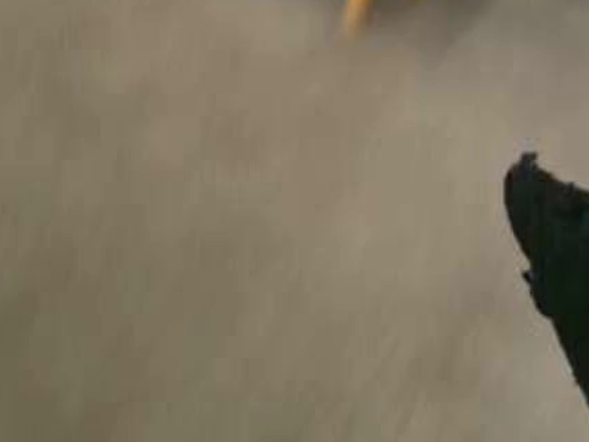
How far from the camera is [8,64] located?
0.841 m

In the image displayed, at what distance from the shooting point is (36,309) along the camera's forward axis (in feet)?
2.091

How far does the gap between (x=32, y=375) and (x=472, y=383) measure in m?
0.423

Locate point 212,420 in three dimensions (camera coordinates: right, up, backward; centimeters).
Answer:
(-7.7, -13.7, -61.4)

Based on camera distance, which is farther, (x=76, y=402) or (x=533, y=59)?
(x=533, y=59)

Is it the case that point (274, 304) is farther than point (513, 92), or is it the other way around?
point (513, 92)

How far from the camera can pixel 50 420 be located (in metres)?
0.581

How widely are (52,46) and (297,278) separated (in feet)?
1.411

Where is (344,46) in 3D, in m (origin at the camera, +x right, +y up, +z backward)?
(0.068, 0.189, -0.981)

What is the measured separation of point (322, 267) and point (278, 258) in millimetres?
48

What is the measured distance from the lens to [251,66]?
918 mm

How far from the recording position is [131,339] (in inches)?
25.38

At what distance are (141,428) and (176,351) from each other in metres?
0.073

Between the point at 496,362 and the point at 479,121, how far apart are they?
11.87 inches

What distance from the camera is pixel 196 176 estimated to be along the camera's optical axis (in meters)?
0.782

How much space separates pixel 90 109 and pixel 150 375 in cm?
31.0

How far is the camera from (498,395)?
27.09 inches

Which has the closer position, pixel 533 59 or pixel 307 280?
pixel 307 280

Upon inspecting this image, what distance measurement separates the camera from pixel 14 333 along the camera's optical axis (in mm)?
613

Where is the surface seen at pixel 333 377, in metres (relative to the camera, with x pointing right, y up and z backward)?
(0.035, -0.113, -0.664)

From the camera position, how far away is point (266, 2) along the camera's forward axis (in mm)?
1017
